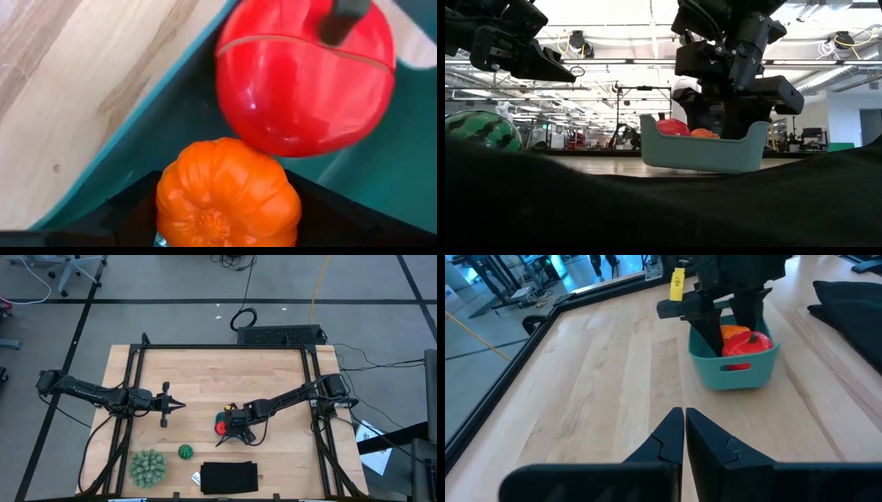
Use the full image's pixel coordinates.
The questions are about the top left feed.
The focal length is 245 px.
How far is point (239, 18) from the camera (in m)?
0.085
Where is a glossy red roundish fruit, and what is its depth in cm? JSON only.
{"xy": [304, 76], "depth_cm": 7.6}
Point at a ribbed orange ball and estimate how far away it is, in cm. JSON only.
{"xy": [228, 205], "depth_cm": 8.5}
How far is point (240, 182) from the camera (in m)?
0.084
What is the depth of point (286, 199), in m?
0.081
